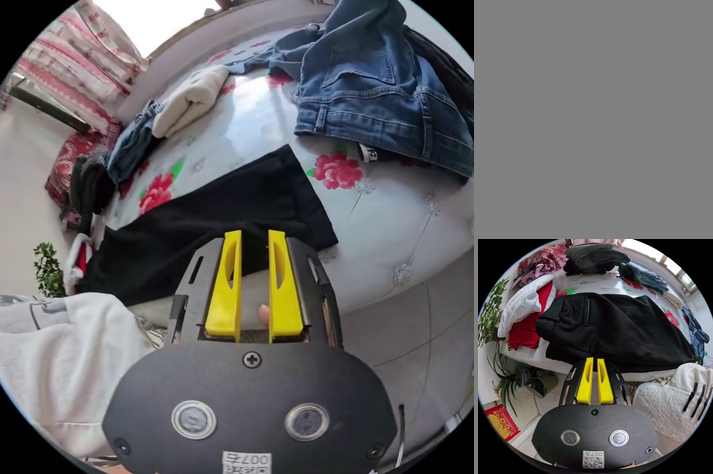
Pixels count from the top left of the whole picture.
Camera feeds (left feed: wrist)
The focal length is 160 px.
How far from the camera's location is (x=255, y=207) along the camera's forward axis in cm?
26.9

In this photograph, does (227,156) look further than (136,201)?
No

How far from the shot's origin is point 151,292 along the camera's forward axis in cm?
34.4

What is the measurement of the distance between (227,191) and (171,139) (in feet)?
1.498

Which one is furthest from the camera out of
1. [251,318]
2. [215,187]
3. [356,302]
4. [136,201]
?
[136,201]

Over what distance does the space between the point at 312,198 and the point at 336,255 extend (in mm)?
93

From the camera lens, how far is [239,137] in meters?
0.337

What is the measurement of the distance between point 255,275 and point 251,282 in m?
0.012

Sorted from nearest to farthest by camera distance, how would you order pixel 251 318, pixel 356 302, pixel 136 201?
pixel 356 302
pixel 251 318
pixel 136 201

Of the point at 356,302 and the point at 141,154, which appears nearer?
the point at 356,302

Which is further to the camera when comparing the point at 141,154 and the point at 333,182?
the point at 141,154

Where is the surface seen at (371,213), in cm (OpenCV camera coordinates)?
(18.8, -3.3, 17.5)

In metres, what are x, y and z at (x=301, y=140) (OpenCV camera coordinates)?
(0.122, -0.187, 0.259)

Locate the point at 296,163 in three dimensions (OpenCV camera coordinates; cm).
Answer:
(10.3, -12.7, 24.9)

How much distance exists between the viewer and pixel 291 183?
24.5cm

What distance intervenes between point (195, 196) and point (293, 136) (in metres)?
0.240

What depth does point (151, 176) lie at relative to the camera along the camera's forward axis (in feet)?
1.725

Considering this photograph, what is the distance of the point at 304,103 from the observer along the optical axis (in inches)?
8.84

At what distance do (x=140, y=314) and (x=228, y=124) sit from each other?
572 mm

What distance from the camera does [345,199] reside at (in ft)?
0.653

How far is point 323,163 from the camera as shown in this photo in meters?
0.230

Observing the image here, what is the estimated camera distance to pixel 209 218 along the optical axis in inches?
12.14

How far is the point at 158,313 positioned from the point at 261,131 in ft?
1.596
